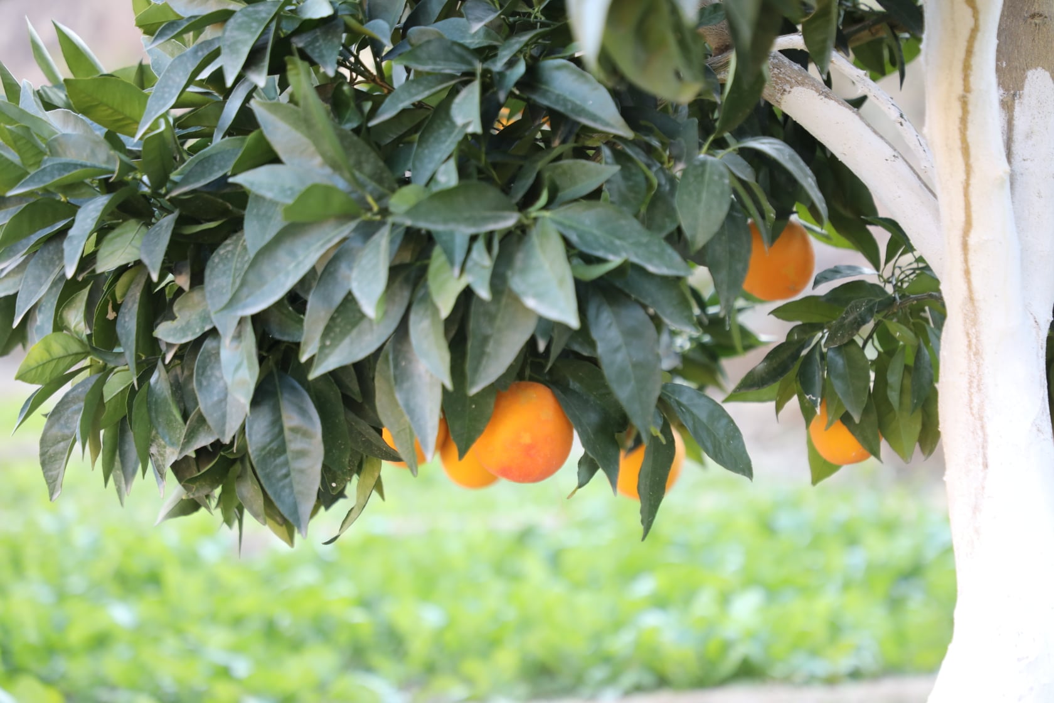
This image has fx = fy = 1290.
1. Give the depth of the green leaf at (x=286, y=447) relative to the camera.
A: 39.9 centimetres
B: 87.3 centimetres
B: 87.3 centimetres
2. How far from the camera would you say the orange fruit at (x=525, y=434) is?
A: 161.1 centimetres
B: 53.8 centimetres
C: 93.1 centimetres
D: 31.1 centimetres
C: 93.1 centimetres
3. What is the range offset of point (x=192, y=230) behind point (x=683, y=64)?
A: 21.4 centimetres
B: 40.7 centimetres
A: 21.4 centimetres
